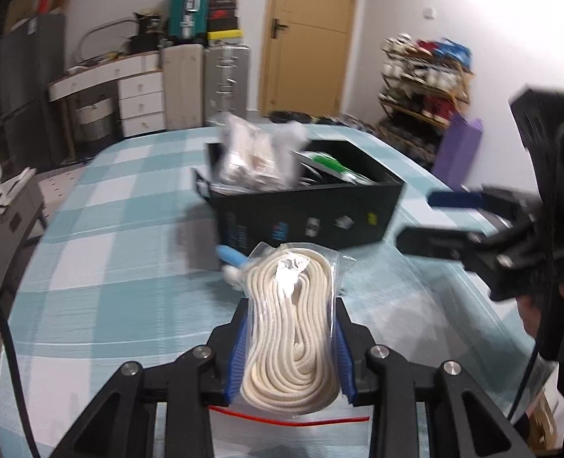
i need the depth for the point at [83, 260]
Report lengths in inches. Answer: 7.7 in.
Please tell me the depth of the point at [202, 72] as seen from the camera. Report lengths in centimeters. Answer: 150.8 cm.
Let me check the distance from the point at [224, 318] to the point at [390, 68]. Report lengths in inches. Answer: 74.9 in.
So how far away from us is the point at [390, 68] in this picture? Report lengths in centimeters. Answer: 137.7 cm.
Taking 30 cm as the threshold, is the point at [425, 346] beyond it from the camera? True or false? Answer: False.
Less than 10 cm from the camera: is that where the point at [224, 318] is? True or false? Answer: False.
